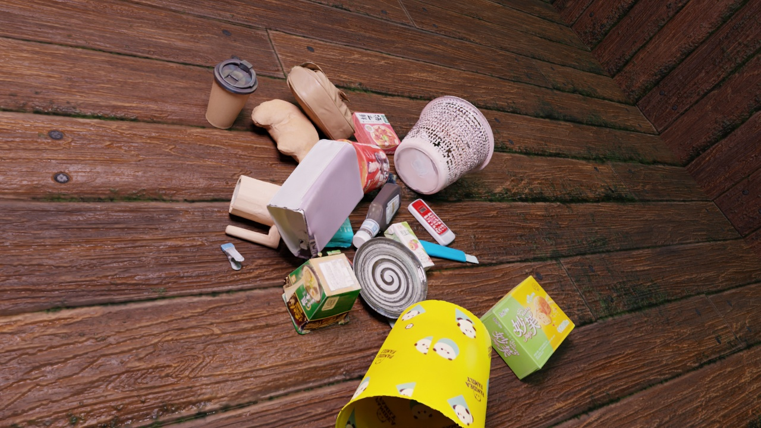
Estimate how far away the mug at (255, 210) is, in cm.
106.1
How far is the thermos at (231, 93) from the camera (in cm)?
116.3
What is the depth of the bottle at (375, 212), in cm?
121.3
